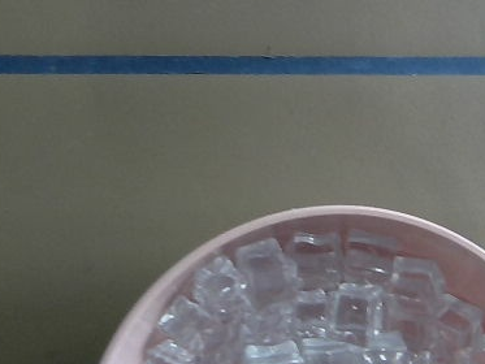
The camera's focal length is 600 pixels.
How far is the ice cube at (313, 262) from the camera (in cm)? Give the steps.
True size ≈ 2.6 cm
Edges: (313, 234), (313, 289)
Size in pixels = 289 − 234 = 55 px
Depth = focal length × true size ÷ size in pixels = 600 × 2.6 ÷ 55 = 28.4 cm
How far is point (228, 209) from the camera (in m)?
0.332
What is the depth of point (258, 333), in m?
0.279
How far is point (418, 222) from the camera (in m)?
0.236
